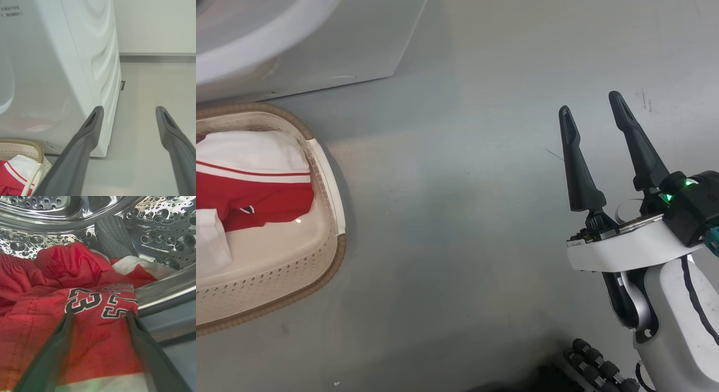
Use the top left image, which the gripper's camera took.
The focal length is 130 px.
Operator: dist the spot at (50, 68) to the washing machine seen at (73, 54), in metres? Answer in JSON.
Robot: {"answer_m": 0.047}
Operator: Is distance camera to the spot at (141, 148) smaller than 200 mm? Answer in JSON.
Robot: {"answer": false}
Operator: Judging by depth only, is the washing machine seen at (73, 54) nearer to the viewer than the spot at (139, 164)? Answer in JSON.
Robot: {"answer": true}
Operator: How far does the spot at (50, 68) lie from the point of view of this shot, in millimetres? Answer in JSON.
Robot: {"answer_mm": 220}
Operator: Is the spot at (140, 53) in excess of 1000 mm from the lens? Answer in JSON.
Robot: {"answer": false}
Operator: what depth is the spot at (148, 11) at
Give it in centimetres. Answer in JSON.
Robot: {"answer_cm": 66.9}
